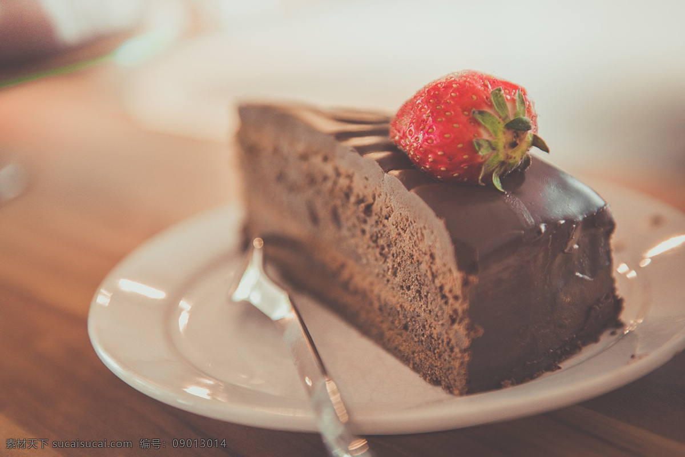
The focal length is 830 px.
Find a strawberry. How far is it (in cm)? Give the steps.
Position in the image: (468, 129)
Edge pixels: (391, 127), (536, 129)
Span in the image = sqrt((536 - 391)^2 + (129 - 127)^2) = 145 px
Real span ≈ 3.5 cm
Depth = focal length * real span / span in the image = 830 * 3.5 / 145 = 20.0 cm
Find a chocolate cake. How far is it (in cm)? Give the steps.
Position in the image: (429, 247)
Edge pixels: (240, 161), (613, 326)
Span in the image = sqrt((613 - 240)^2 + (326 - 161)^2) = 408 px
Real span ≈ 10.6 cm
Depth = focal length * real span / span in the image = 830 * 10.6 / 408 = 21.6 cm
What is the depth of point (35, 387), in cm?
22.5
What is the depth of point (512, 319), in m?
0.205
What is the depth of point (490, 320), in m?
0.203
